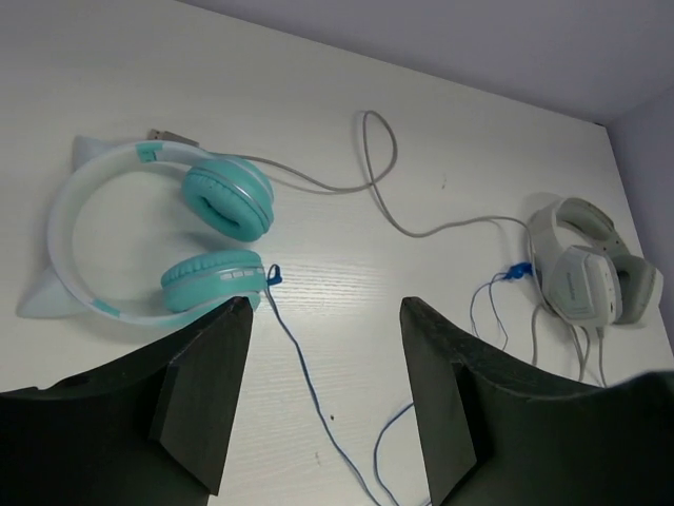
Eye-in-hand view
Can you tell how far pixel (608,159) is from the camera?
approx. 789 mm
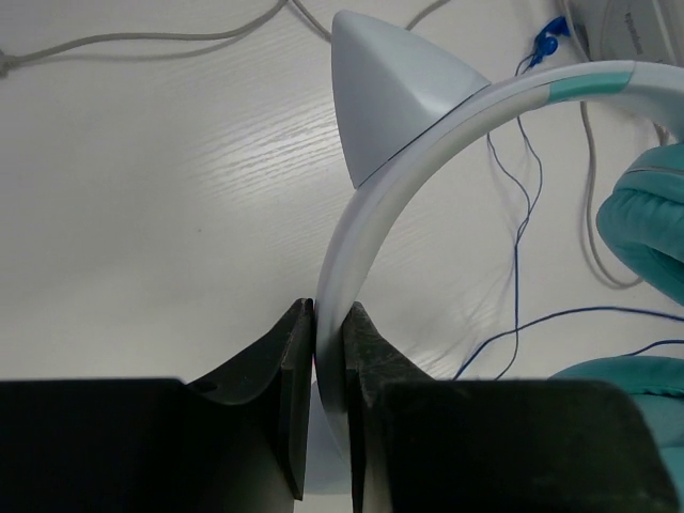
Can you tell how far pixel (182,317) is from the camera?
approx. 313 mm
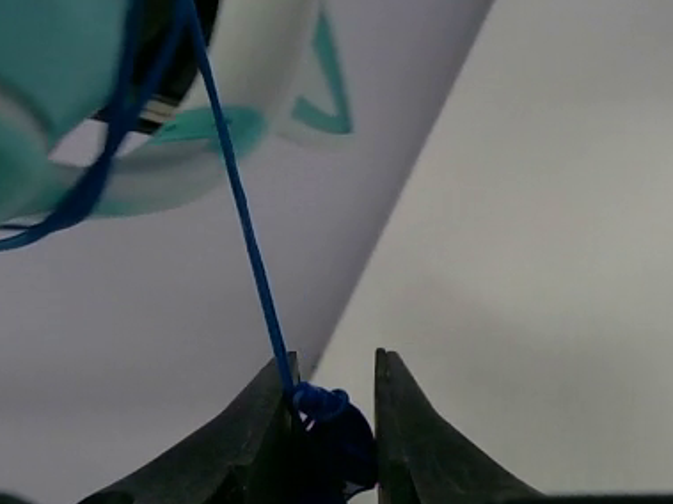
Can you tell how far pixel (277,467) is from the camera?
approx. 87 mm
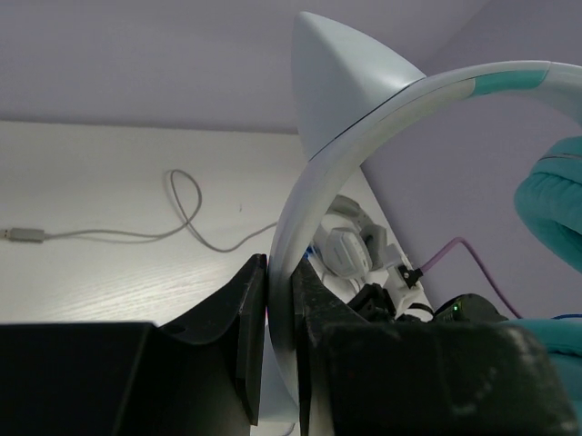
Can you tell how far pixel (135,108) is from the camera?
approx. 615 mm
